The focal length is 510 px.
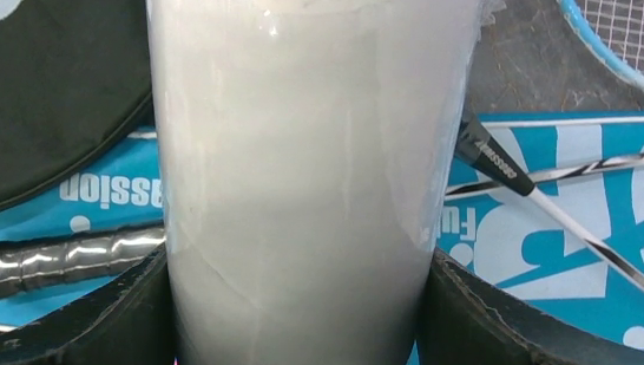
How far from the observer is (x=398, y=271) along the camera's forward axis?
0.330 feet

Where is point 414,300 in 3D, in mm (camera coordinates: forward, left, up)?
(112, -20, -26)

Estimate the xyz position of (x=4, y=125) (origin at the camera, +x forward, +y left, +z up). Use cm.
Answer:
(24.2, 15.5, 2.8)

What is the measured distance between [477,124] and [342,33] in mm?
192

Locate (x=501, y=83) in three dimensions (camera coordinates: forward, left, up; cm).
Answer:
(30.7, -10.7, 5.9)

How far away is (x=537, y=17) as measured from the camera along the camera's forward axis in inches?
12.27

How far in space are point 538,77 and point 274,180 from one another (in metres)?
0.272

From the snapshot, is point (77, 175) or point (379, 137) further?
point (77, 175)

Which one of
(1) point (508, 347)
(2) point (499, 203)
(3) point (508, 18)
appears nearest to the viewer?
(1) point (508, 347)

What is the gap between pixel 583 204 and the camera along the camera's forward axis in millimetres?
288

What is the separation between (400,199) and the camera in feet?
0.301

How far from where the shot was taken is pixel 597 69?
315mm

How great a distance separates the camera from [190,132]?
0.087 metres

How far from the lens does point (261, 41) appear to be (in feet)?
0.246

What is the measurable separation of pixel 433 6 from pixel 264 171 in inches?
1.44

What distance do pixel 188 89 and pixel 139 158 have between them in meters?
0.196

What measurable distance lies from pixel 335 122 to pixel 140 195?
212mm

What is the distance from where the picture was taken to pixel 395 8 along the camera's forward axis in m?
0.075

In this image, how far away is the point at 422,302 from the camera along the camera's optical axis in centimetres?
12.1

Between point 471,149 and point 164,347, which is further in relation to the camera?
point 471,149

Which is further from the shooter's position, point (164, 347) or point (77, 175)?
point (77, 175)

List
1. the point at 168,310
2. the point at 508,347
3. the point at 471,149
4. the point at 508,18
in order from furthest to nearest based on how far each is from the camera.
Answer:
the point at 508,18 → the point at 471,149 → the point at 168,310 → the point at 508,347

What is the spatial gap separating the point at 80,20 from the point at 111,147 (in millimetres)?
64
